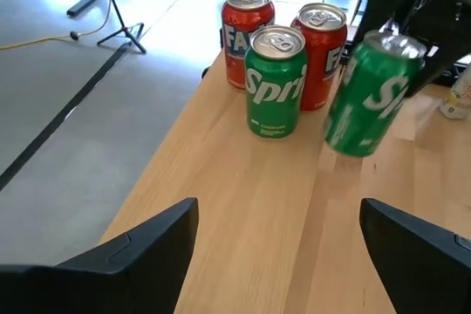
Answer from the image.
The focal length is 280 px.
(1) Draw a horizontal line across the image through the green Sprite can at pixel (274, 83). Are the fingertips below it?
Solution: yes
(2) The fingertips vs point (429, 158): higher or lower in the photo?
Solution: lower
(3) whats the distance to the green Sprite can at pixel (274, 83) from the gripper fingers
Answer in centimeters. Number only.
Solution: 19.9
